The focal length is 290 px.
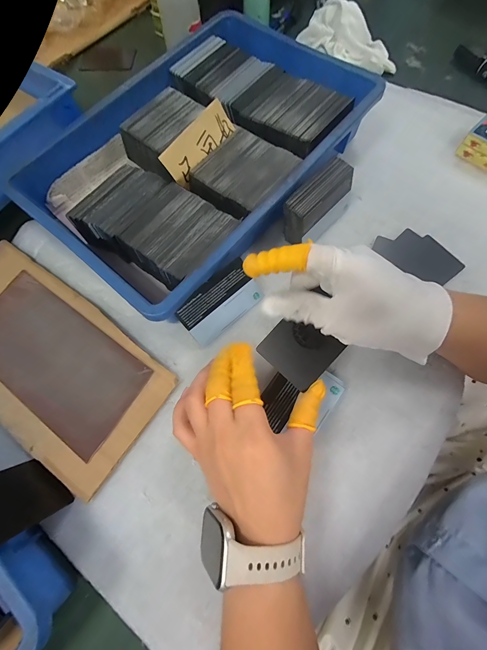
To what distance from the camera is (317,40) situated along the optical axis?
0.42 metres

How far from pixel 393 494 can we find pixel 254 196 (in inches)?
12.01

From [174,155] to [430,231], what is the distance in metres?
0.29

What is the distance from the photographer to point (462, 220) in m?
0.33

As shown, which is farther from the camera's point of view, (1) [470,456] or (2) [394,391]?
(1) [470,456]

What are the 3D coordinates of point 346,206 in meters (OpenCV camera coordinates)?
(0.122, -0.140, 0.340)

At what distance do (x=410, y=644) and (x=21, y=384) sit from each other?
0.38 meters

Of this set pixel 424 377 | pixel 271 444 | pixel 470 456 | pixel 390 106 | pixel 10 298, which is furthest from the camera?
pixel 390 106

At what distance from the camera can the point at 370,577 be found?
33.4cm

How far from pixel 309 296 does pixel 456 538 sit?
0.750 ft

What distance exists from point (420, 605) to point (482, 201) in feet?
1.34

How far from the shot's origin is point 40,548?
0.750 feet

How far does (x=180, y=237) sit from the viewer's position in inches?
10.82

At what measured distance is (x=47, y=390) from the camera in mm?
278

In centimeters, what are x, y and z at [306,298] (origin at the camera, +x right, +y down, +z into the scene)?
(4.7, -1.9, 21.2)

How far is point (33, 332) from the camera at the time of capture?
297 mm

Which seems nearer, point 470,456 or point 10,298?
point 10,298

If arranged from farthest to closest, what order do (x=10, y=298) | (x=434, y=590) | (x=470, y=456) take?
(x=470, y=456), (x=10, y=298), (x=434, y=590)

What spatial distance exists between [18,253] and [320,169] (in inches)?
13.78

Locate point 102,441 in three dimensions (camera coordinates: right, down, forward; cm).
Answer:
(-12.9, 10.7, 26.0)

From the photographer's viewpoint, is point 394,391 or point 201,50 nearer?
point 394,391

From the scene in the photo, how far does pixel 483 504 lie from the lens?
229 mm

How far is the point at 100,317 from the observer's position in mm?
304
